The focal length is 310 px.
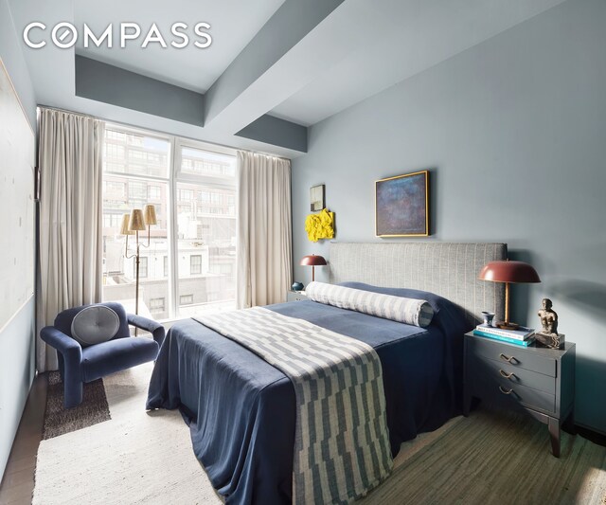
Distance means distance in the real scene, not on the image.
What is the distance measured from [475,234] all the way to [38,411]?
12.2ft

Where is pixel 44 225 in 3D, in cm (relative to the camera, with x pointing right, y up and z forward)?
(-248, 26, 297)

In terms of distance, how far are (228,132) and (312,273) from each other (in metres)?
2.05

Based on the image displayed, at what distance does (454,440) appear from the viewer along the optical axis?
79.5 inches

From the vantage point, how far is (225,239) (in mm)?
4375

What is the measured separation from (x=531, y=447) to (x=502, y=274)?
108cm

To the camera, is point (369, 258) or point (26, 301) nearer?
point (26, 301)

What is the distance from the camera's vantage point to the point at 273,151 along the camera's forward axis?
4.40 metres

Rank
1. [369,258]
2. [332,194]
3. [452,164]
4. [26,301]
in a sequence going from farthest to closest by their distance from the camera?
[332,194]
[369,258]
[452,164]
[26,301]

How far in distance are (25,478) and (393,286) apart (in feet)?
9.75

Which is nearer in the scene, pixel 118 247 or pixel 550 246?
pixel 550 246

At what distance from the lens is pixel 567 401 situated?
77.5 inches

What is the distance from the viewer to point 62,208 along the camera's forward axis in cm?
308

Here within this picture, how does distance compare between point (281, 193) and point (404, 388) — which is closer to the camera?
point (404, 388)

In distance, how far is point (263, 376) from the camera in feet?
5.15

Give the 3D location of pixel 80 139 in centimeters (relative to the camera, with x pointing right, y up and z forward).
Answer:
(-228, 115, 318)

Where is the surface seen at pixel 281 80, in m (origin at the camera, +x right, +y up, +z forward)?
(-0.18, 1.43, 2.58)

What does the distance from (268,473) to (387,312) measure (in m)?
1.59

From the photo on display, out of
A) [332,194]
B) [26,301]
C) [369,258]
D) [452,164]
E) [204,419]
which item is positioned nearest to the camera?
[204,419]

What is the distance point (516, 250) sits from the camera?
2.40 meters

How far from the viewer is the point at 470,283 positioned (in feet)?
8.41

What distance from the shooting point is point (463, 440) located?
2.02 metres

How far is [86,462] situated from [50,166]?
2676mm
